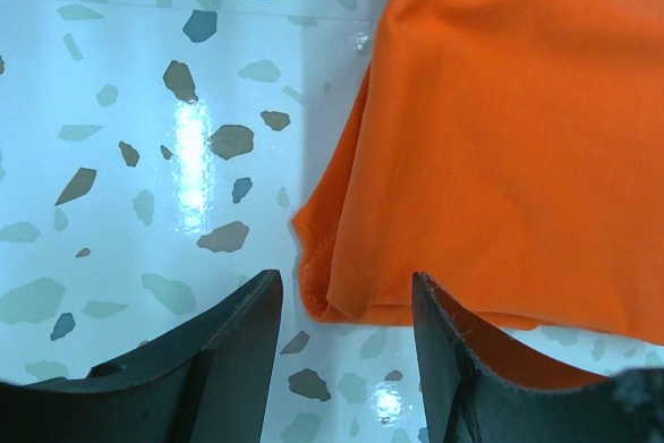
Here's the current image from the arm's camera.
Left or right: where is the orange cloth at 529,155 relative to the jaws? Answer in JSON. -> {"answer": "right"}
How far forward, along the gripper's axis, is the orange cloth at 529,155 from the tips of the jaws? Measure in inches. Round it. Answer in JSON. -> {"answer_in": 2}
